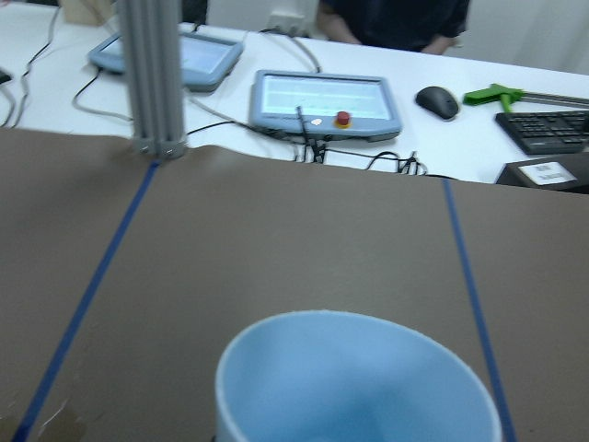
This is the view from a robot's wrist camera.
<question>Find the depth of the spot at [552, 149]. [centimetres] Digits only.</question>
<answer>84.6</answer>
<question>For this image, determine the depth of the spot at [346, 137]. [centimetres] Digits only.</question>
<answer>82.1</answer>
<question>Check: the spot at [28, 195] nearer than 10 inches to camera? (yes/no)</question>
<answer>no</answer>
